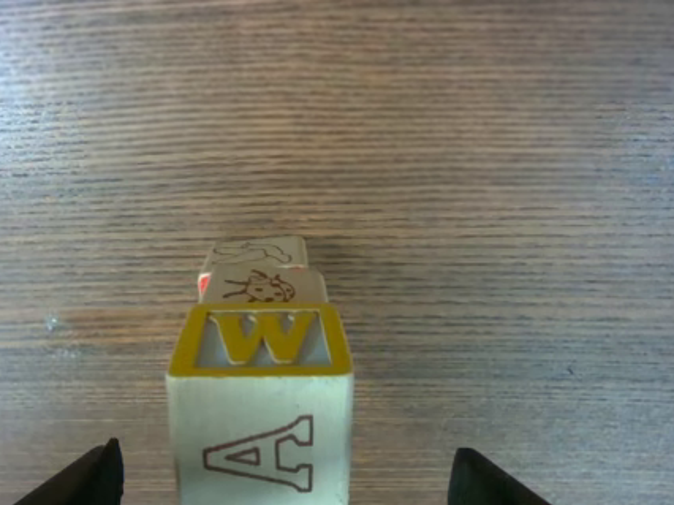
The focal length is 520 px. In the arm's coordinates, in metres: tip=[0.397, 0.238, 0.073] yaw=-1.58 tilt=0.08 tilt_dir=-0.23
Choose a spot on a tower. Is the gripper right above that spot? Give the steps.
Tower: pixel (257, 420)
Where the gripper would land: (283, 471)
Error right in the image ~ -0.005 m
Error up in the image ~ 0.016 m
Image right, in the arm's axes = (cos(yaw), sin(yaw)) = (cos(-1.58), sin(-1.58)) = (-0.009, -1.000)
Image up, in the arm's axes = (-sin(yaw), cos(yaw)) = (1.000, -0.009)
Move = error right * image right + error up * image up = -0.005 * (-0.009, -1.000) + 0.016 * (1.000, -0.009) = (0.016, 0.005) m
Goal = tip + move = (0.397, 0.238) + (0.016, 0.005) = (0.413, 0.243) m
Length of the move = sqrt(0.016**2 + 0.005**2) = 0.017 m
Lined up (within 0.02 m)? 0.017 < 0.02, so yes
